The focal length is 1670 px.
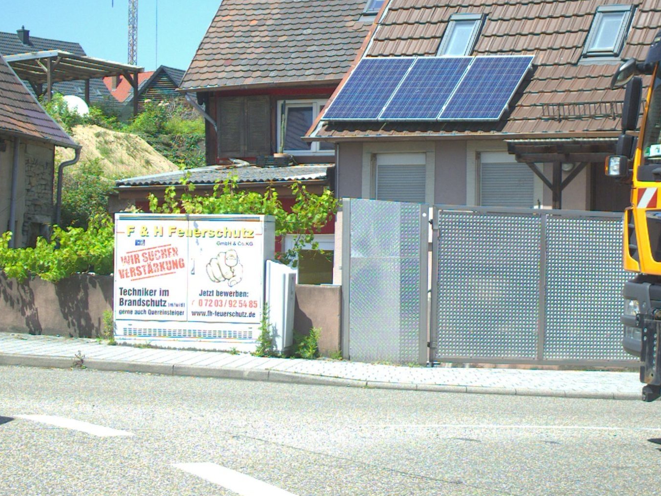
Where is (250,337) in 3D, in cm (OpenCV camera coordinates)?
(-91, 101, 1908)

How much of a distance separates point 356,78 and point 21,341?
1119cm

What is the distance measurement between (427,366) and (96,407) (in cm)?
638

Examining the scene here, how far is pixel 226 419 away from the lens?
42.6ft

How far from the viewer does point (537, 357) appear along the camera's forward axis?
19.7 meters

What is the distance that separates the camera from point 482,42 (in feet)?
86.0

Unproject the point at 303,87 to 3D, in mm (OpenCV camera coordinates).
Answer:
(-487, -2840, 29727)

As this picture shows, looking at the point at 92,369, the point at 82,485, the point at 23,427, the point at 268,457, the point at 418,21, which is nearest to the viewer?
the point at 82,485

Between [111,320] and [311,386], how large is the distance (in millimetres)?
3921

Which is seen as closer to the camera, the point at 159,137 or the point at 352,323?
the point at 352,323

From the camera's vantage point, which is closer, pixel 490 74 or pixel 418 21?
pixel 490 74

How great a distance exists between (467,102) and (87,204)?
13980 mm

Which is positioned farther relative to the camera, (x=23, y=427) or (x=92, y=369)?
(x=92, y=369)

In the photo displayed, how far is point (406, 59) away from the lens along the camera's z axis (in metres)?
26.6

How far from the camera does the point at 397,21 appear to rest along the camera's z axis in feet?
89.4

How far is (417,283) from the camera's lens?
19.4 m

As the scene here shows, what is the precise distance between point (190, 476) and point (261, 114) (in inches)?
847

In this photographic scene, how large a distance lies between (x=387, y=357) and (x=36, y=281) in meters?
4.38

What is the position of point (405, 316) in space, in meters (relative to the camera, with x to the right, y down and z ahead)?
(0.87, 0.79, 19.48)

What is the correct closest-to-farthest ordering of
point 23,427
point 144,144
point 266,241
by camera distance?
point 23,427, point 266,241, point 144,144

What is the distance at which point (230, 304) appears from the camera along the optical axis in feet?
62.8

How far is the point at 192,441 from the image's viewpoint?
11193mm

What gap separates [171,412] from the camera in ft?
43.8
